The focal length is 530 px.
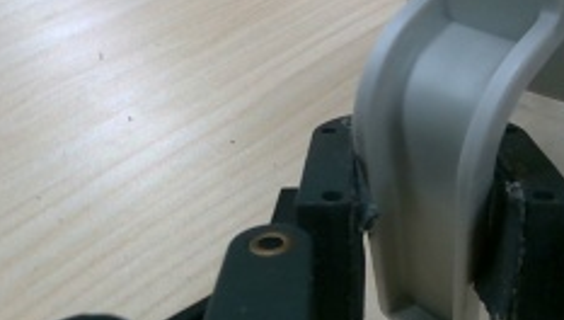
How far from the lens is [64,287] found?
0.588 ft

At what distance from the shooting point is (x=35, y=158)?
0.226 meters

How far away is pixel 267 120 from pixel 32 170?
93 mm

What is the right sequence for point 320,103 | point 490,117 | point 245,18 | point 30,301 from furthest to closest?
point 245,18, point 320,103, point 30,301, point 490,117

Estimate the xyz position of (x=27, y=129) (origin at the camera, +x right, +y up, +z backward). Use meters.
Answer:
(-0.105, 0.014, -0.241)

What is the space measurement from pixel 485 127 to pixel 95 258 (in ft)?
0.500

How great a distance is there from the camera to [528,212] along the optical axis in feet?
0.223

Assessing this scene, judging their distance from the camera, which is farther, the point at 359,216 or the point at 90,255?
the point at 90,255

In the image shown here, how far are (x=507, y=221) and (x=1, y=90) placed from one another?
0.256 meters

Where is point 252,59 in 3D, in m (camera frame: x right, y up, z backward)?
(-0.012, 0.045, -0.237)

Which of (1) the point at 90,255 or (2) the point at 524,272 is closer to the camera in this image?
(2) the point at 524,272

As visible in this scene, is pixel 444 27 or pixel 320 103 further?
pixel 320 103

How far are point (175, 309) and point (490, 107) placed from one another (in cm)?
12.6

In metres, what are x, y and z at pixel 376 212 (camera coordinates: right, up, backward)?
(0.015, -0.008, -0.080)

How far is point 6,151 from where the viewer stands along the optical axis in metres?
0.234

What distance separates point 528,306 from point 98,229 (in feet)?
0.504

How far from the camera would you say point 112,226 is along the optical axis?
191 mm

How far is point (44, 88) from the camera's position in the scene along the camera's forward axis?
0.261 m

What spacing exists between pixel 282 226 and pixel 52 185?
6.41 inches

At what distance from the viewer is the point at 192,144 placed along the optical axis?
0.209 m

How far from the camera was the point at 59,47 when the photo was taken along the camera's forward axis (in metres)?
0.284

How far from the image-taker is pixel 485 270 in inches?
3.18

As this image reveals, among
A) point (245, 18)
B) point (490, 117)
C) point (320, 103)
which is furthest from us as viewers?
point (245, 18)
